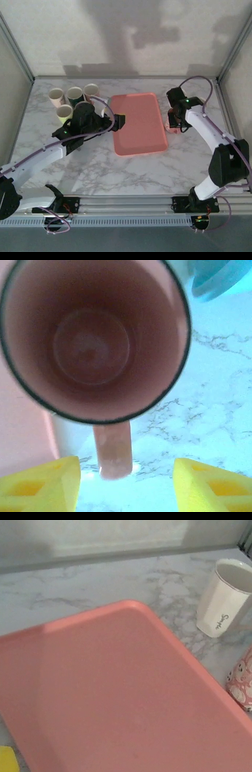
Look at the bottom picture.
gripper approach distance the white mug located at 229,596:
350 millimeters
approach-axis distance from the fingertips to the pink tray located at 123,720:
216 millimeters
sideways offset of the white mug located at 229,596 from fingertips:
Right by 94 millimeters
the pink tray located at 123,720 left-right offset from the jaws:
Left by 49 millimeters
